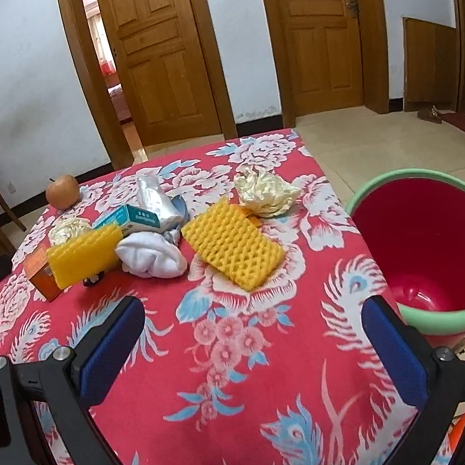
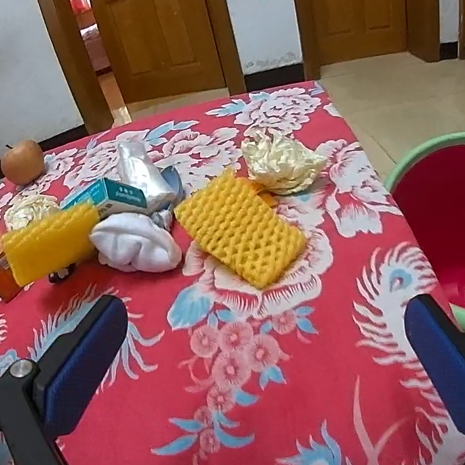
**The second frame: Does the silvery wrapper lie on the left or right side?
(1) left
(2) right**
1

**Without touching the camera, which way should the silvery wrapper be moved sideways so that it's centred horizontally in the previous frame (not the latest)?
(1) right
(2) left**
1

